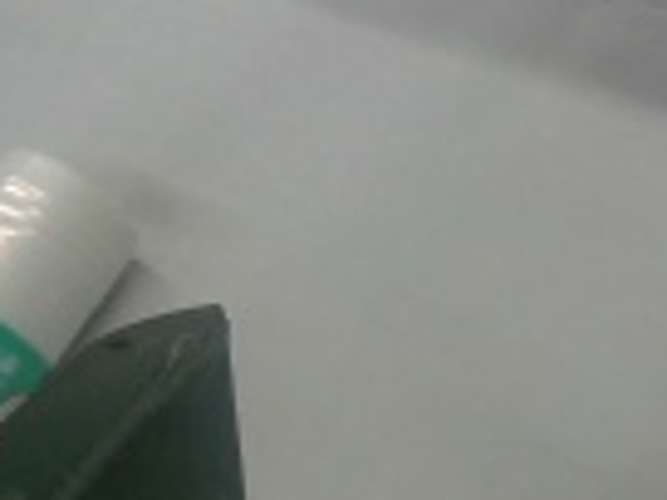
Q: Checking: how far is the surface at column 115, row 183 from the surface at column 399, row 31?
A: It comes to 0.059 m.
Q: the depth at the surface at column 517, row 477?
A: The surface at column 517, row 477 sits about 0.146 m away.
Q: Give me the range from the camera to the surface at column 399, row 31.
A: Looks like 0.208 m.
